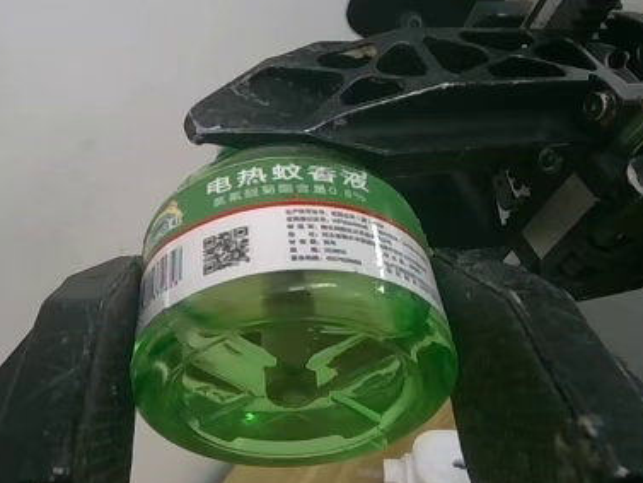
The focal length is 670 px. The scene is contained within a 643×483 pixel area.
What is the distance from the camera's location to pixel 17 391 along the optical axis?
0.063 m

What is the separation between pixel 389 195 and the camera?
0.301 feet

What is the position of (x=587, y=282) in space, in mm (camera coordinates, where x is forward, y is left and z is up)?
(129, -48, -7)

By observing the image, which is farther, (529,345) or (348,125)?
(348,125)

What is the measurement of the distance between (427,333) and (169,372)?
0.102ft

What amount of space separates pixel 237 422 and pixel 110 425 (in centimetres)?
2.3

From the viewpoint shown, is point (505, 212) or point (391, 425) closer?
point (391, 425)

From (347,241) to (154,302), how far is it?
2.4cm

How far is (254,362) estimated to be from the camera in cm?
8.1

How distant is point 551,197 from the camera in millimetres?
131

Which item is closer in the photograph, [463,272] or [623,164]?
[463,272]

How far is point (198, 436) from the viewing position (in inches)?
3.47

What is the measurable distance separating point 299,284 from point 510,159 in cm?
5.8

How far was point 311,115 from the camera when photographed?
0.320 ft

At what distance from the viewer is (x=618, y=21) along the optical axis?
0.138 metres

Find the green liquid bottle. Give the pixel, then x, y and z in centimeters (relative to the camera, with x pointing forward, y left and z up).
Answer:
(289,323), at (7.7, 0.4, -0.9)

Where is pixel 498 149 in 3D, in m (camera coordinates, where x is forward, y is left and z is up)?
(0.113, -0.028, 0.015)

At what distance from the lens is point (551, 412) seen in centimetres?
6.7
